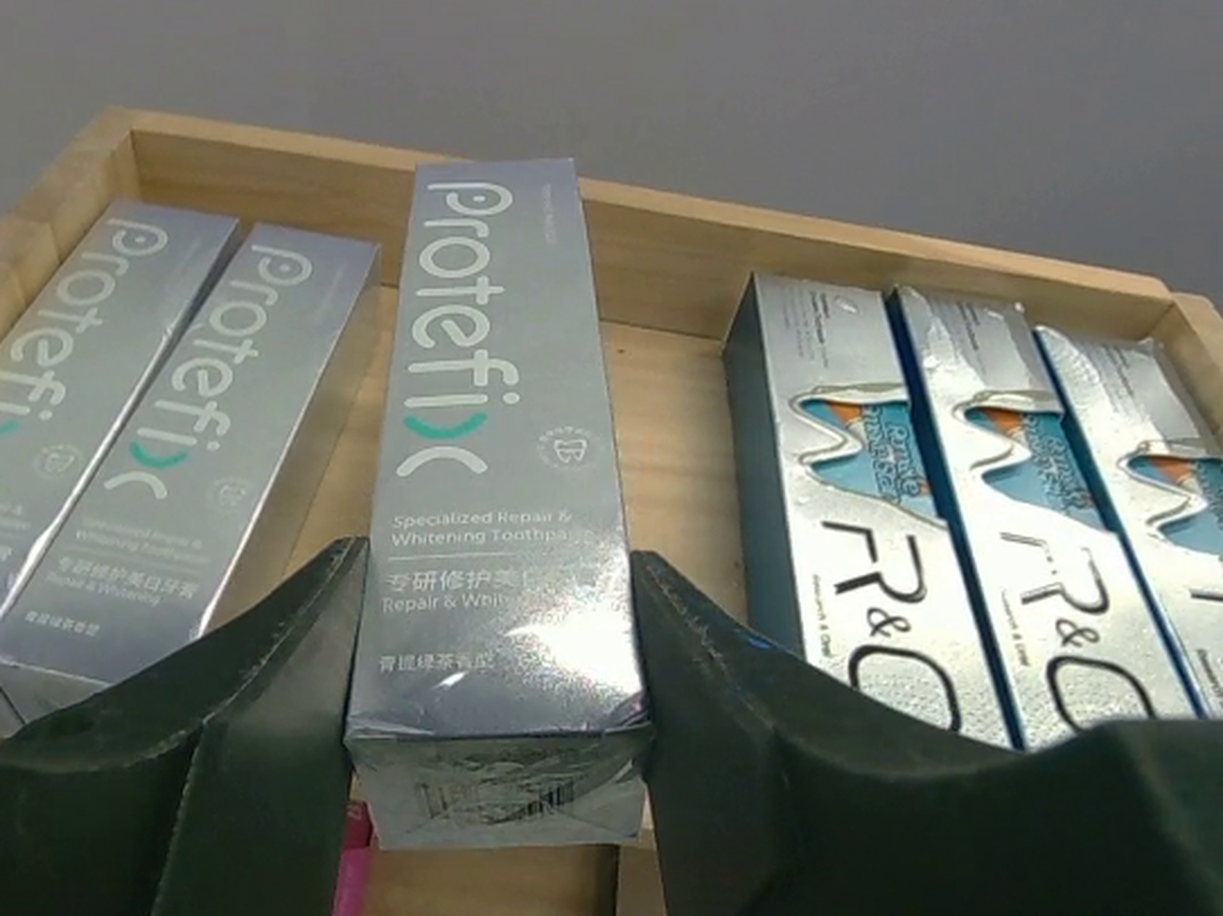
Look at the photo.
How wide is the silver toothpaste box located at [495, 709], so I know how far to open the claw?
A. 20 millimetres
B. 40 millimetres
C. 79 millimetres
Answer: B
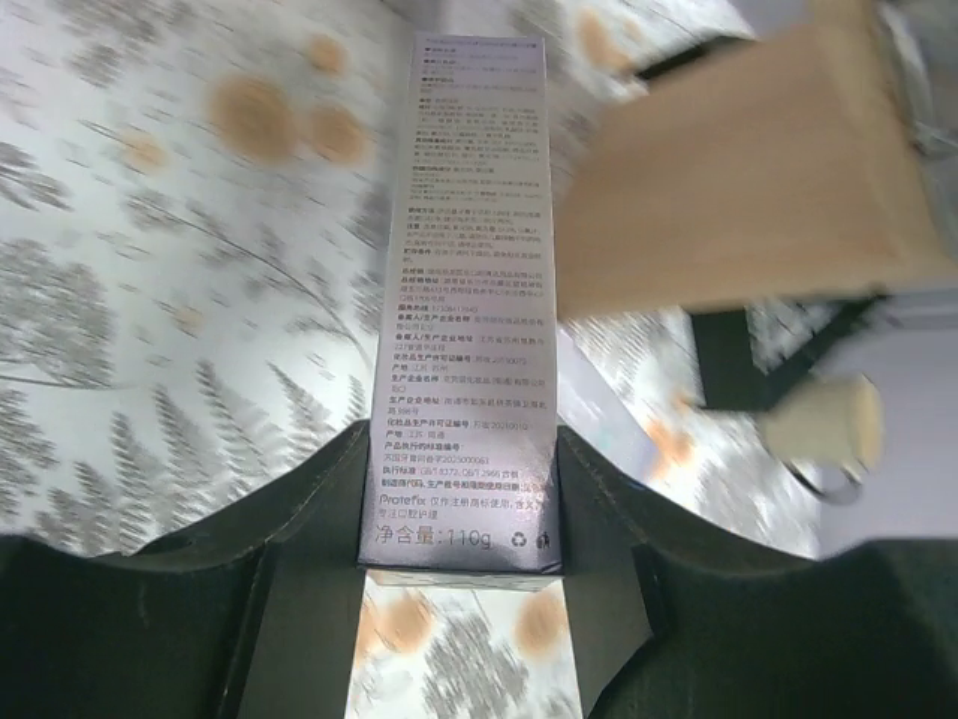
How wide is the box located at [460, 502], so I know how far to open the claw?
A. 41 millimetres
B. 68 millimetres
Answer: A
